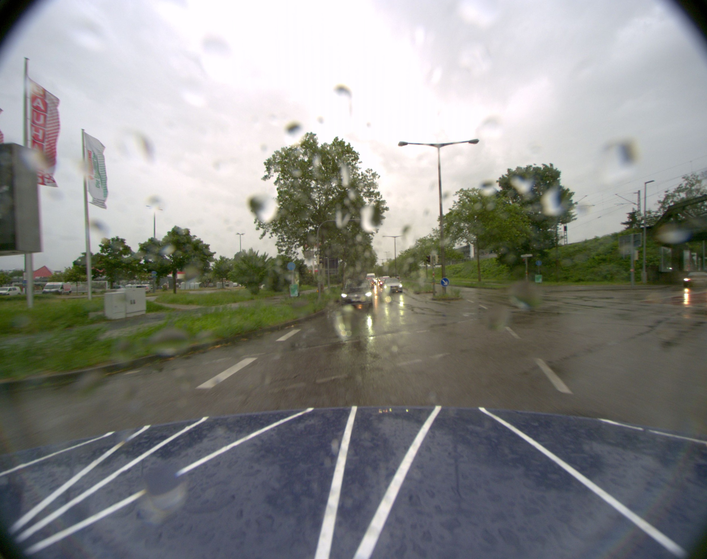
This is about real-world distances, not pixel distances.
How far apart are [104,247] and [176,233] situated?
1664 centimetres

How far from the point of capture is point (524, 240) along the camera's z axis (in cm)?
2983

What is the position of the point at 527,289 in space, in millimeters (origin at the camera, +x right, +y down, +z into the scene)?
(17000, 743, 24376)

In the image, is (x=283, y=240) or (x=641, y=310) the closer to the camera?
(x=641, y=310)

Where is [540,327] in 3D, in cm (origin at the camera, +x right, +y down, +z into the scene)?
(581, 141, 778)

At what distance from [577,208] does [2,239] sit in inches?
2087

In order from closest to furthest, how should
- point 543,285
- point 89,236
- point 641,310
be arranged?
point 641,310 → point 89,236 → point 543,285

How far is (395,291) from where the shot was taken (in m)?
24.3

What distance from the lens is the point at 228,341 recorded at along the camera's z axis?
6716 mm

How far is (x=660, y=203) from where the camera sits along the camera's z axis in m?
52.9

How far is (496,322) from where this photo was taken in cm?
892

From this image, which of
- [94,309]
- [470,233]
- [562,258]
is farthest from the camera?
[562,258]

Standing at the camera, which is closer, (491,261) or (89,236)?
(89,236)

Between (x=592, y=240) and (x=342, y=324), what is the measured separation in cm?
4547

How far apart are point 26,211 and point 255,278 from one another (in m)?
18.1

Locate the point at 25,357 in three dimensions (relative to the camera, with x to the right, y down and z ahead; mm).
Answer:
(-6187, 1407, 4666)

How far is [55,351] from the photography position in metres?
5.02

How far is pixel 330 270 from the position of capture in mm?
25488

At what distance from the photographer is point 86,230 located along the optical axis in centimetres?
1673

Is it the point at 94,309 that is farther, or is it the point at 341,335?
the point at 94,309

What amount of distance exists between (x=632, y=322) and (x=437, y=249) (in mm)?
41287

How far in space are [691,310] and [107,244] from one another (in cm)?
4975

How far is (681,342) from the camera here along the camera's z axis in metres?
5.82
